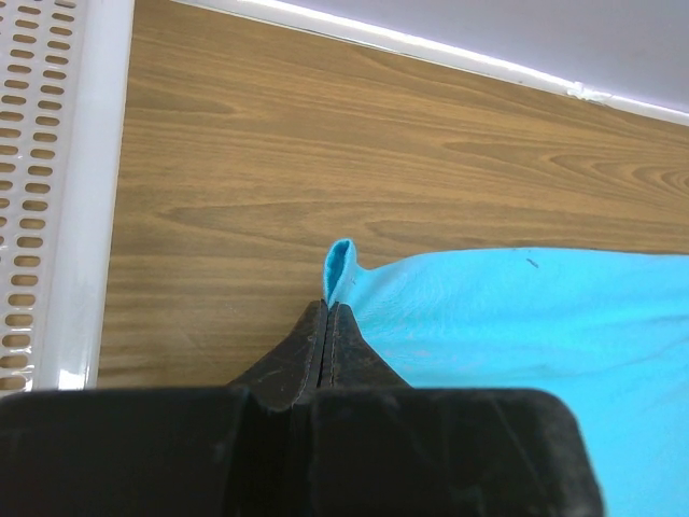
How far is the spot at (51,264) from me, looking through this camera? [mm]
205mm.
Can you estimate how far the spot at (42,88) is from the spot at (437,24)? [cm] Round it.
26cm.
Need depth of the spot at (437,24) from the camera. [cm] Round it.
32cm.
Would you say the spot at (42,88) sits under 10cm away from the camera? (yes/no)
No.
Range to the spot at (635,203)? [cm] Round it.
36cm.
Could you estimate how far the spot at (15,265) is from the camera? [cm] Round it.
20cm.
